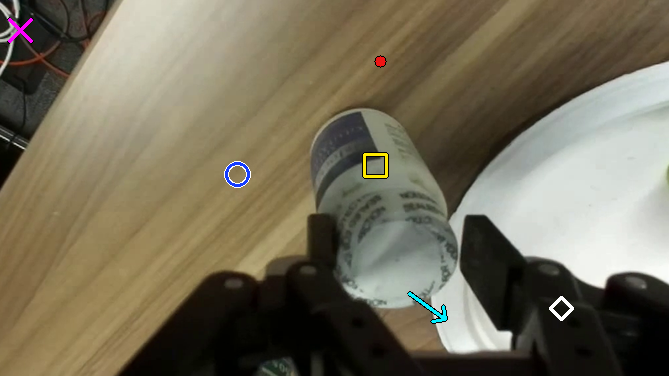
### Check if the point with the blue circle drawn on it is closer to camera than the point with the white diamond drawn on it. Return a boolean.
false

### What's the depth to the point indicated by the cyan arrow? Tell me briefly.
That's 255 mm.

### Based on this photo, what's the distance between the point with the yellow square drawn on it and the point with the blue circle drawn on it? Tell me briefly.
It comes to 93 mm.

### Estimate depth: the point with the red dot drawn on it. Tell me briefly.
209 mm, roughly.

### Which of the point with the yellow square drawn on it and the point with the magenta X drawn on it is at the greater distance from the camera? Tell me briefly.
The point with the magenta X drawn on it is further away.

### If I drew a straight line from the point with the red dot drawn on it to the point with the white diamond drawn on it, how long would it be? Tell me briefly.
That's roughly 134 mm.

